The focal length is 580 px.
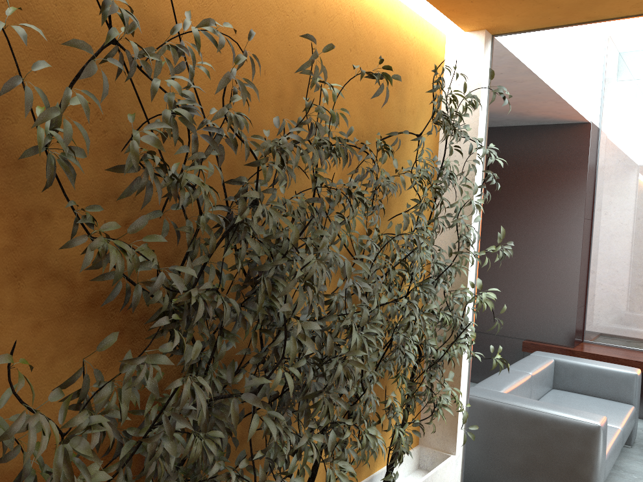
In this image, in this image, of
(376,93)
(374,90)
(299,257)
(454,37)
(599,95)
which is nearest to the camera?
(299,257)

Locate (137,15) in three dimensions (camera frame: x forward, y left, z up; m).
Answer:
(1.77, 0.57, 0.69)

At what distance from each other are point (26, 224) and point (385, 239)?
5.44 ft

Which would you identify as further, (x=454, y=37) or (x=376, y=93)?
(x=454, y=37)

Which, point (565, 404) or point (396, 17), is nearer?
point (396, 17)

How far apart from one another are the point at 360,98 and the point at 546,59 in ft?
8.08

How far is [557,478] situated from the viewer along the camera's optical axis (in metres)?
3.62

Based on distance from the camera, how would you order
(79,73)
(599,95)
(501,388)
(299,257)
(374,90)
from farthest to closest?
(599,95), (501,388), (374,90), (299,257), (79,73)

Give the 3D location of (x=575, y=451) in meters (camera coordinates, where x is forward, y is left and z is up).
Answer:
(3.56, -1.58, -1.30)

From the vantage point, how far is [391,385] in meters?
3.32

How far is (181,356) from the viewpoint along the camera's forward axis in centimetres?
201

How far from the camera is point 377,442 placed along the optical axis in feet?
8.07

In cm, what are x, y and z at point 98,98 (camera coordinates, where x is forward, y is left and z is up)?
(168, 65, 42)

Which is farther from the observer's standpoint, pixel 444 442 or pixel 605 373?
pixel 605 373

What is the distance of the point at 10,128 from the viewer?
1.48m

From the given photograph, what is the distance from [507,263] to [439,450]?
3.42m

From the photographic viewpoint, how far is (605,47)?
21.0ft

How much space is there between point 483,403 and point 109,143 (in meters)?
3.13

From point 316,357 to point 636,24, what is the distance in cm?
528

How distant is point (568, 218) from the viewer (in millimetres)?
6176

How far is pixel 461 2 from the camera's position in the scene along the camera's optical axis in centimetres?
308

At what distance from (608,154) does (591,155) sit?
36 centimetres

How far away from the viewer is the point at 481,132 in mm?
3512
